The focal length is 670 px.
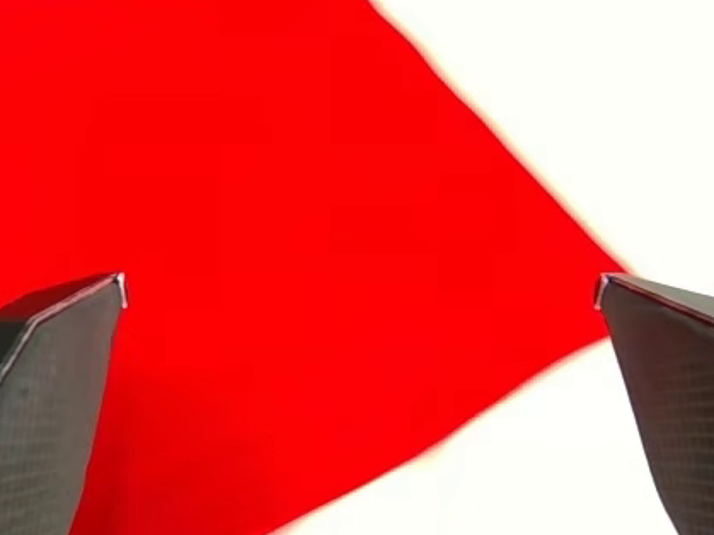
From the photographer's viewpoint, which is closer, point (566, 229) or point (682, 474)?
point (682, 474)

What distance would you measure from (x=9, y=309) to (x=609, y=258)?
6.34 inches

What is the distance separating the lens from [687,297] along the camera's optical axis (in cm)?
8.4

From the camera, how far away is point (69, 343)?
0.077 m

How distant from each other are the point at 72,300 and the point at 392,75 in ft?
0.531

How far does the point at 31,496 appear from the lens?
0.223 ft

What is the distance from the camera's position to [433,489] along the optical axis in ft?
0.504

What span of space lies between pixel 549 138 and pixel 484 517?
120 millimetres

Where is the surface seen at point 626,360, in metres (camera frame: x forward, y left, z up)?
(0.095, -0.037, -0.013)

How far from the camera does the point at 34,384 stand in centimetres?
6.9

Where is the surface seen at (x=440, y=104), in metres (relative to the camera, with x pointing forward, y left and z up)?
(0.216, -0.027, 0.053)

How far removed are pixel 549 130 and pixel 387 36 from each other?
6.3cm

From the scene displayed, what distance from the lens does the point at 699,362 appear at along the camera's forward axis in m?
0.076

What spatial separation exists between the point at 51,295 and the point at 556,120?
178mm

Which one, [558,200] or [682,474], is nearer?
[682,474]

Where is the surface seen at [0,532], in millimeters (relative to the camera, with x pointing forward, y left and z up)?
(62, 33, -25)

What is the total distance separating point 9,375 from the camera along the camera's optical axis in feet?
0.208

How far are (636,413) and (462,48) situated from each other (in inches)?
6.67

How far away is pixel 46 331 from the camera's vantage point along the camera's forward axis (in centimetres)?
7.1

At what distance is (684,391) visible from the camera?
3.13 inches
